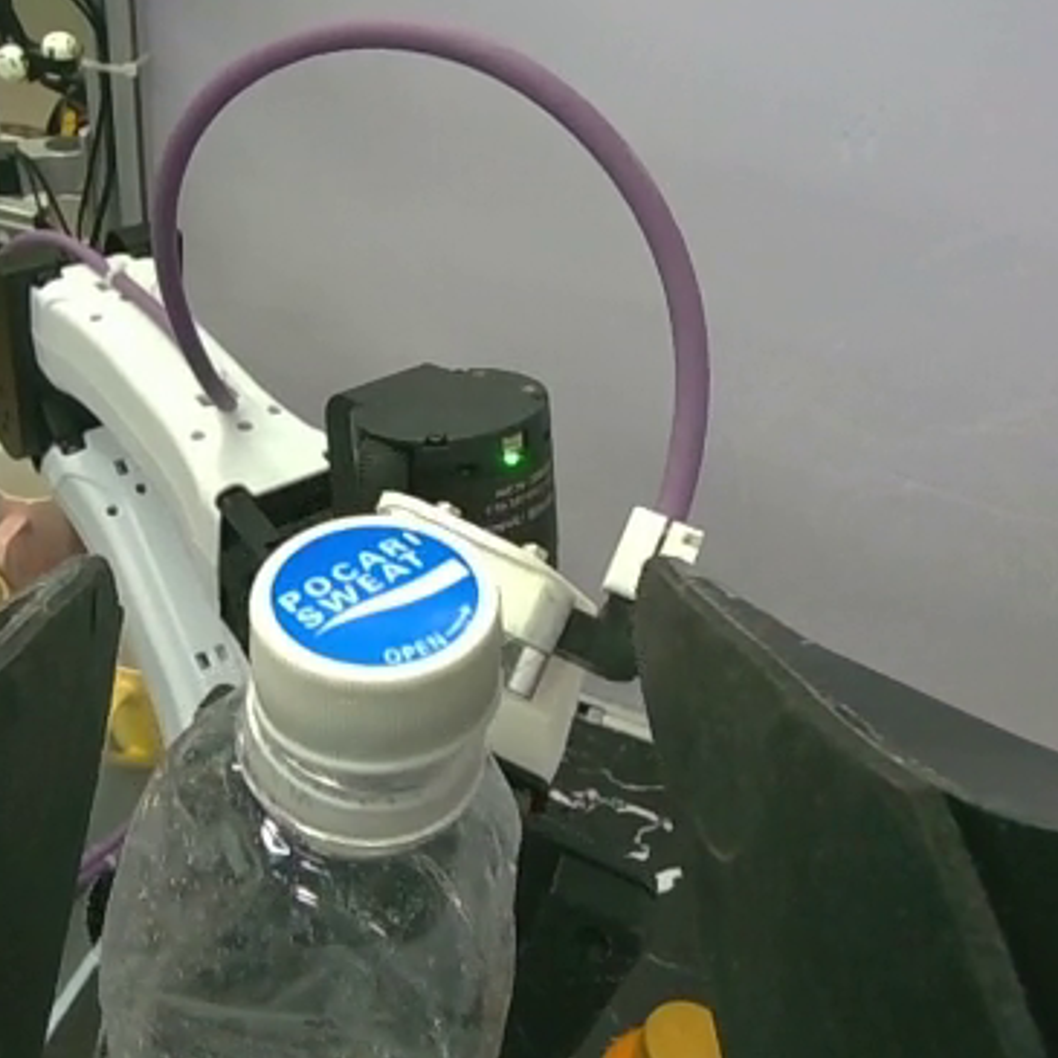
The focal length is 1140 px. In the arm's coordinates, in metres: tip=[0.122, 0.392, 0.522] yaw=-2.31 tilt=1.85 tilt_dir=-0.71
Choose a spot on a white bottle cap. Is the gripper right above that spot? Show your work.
White bottle cap: pixel (378, 639)
Where the gripper would land: (366, 574)
Error right in the image ~ 0.001 m
Error up in the image ~ -0.023 m
Image right, in the arm's axes = (cos(yaw), sin(yaw)) = (cos(-2.31), sin(-2.31)) = (-0.674, -0.739)
Image up, in the arm's axes = (-sin(yaw), cos(yaw)) = (0.739, -0.674)
Move = error right * image right + error up * image up = 0.001 * (-0.674, -0.739) + (-0.023) * (0.739, -0.674) = (-0.018, 0.015) m
Target = tip + move = (0.122, 0.392) + (-0.018, 0.015) = (0.104, 0.407) m
Distance to move = sqrt((-0.018)**2 + 0.015**2) = 0.023 m
Lined up (within 0.02 m)? 0.023 >= 0.02, so no
